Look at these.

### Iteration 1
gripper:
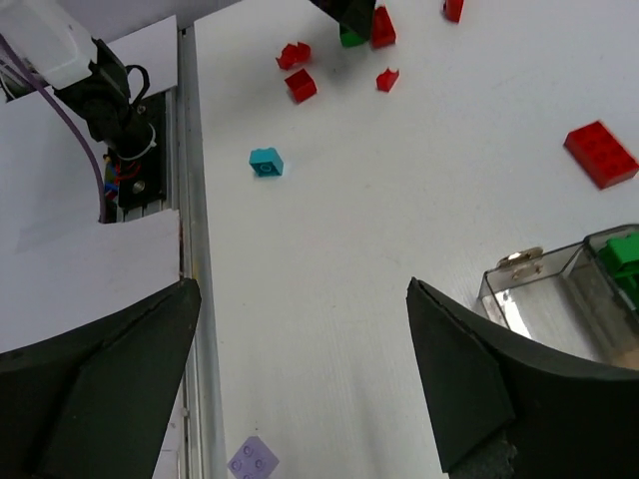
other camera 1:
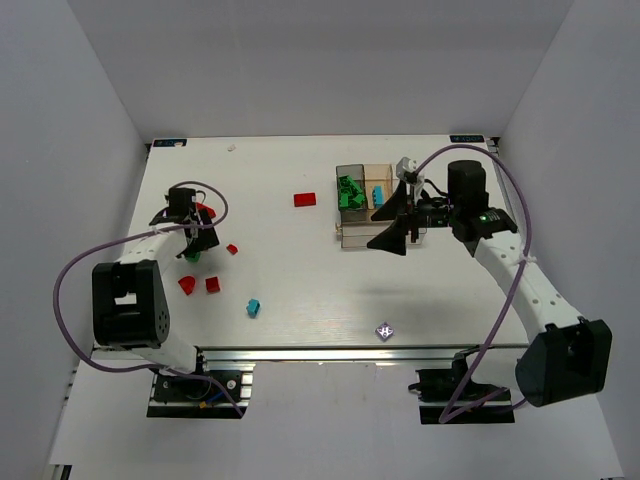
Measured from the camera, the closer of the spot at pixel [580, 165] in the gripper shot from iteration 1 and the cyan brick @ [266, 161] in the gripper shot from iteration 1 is the spot at pixel [580, 165] in the gripper shot from iteration 1.

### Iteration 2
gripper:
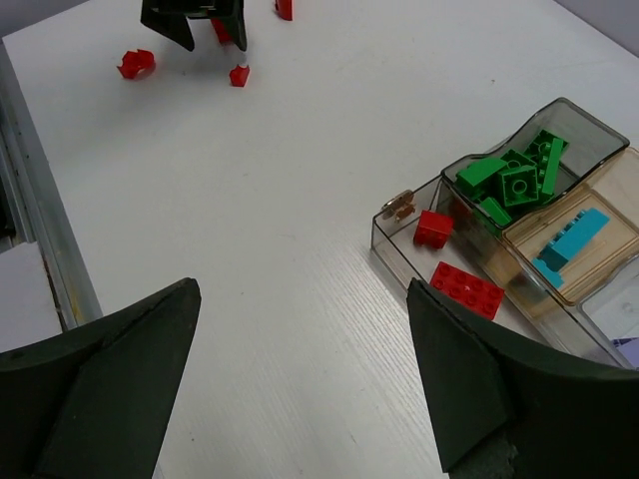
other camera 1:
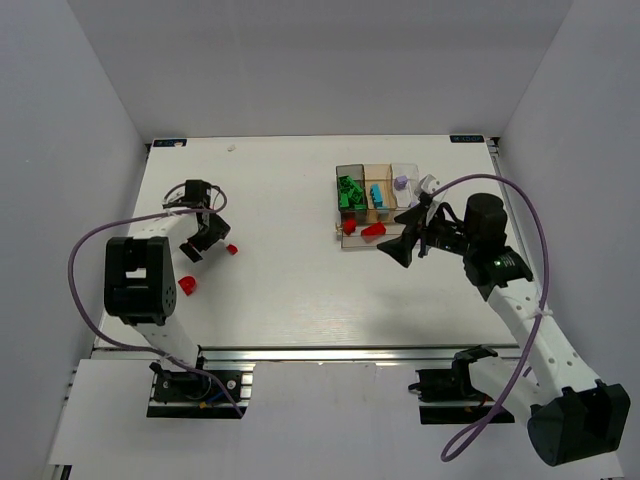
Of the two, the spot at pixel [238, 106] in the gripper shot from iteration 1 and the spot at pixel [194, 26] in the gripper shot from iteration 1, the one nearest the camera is the spot at pixel [238, 106] in the gripper shot from iteration 1.
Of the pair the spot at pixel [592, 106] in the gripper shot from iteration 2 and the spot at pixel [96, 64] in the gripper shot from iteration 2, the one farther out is the spot at pixel [96, 64] in the gripper shot from iteration 2.
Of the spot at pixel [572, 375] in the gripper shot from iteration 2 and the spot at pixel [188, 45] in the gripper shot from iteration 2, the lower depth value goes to the spot at pixel [572, 375] in the gripper shot from iteration 2.
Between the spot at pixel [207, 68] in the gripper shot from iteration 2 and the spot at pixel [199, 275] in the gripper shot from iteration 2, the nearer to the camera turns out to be the spot at pixel [199, 275] in the gripper shot from iteration 2.
